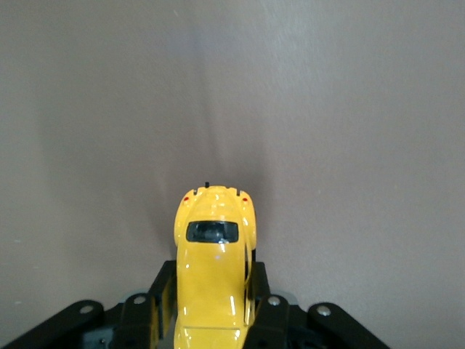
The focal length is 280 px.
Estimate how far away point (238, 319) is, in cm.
14.6
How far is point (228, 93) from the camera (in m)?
0.177
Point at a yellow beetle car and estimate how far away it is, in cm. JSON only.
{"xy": [215, 235], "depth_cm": 14.5}
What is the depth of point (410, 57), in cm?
17.2
